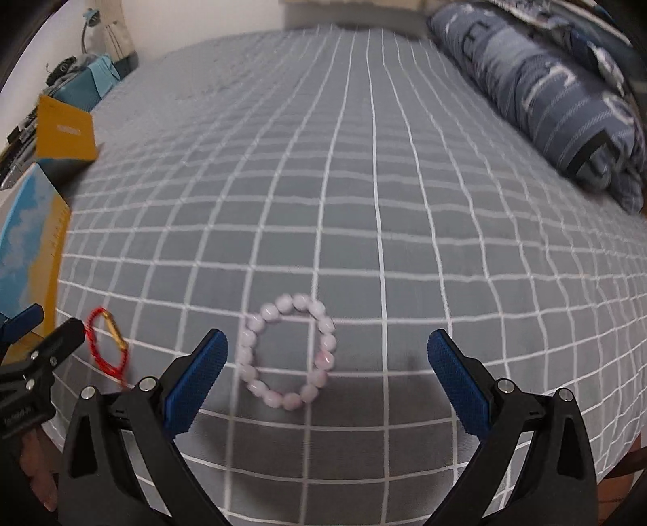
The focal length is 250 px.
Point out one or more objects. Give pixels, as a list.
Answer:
- pale pink bead bracelet (289,350)

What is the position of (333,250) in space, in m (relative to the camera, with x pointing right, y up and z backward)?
(0.002, 0.010, -0.195)

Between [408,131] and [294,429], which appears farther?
[408,131]

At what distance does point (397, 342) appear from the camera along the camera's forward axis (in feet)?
0.53

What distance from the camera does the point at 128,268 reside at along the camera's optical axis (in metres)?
0.18

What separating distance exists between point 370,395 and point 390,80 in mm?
603

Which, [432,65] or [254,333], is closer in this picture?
[254,333]

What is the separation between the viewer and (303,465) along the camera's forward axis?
115 mm

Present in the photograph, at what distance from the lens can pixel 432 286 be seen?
182 millimetres

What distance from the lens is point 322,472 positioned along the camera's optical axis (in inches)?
4.42

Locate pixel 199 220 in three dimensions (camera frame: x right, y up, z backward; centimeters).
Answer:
(-12.3, 4.0, -20.8)

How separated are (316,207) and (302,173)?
52 millimetres

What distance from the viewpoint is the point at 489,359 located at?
0.487 feet

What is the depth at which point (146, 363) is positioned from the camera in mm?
141

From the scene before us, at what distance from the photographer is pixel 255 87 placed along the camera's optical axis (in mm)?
421

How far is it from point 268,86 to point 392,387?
1.831 ft

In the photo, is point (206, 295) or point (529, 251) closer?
point (206, 295)

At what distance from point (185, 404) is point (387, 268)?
16.2 cm
